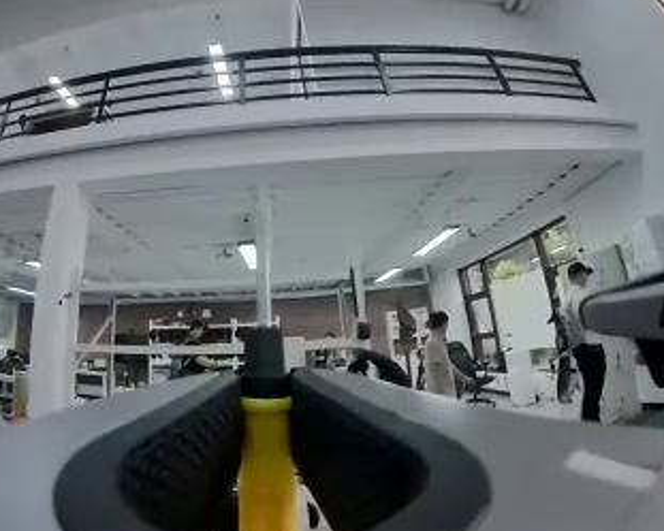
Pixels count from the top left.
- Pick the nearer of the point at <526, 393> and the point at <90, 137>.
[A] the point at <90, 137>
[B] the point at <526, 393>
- A
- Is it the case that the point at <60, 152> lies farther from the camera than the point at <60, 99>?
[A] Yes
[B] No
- B
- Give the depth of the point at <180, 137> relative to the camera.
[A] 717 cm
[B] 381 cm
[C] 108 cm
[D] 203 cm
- D
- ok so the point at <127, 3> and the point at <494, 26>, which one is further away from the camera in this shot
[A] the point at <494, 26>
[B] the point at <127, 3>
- A
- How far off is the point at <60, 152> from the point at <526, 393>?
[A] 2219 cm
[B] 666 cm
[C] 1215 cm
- B
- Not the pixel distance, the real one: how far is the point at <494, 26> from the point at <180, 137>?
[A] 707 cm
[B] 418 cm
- B
